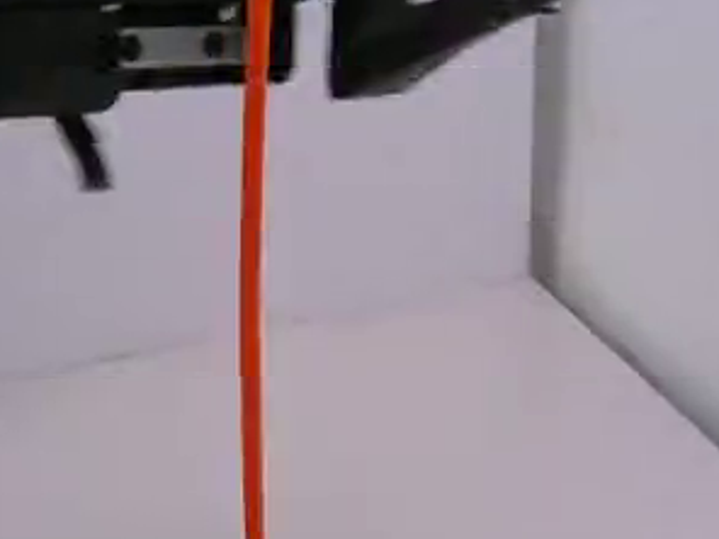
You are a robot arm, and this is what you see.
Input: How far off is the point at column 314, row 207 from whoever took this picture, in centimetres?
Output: 90.3 centimetres
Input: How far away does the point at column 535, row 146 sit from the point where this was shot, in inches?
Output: 37.6 inches
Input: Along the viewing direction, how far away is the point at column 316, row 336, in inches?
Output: 36.2 inches
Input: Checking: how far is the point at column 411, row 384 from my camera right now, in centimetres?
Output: 83.9 centimetres
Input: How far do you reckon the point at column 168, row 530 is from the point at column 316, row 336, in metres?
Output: 0.293 metres
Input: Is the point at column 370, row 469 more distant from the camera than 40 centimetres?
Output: yes
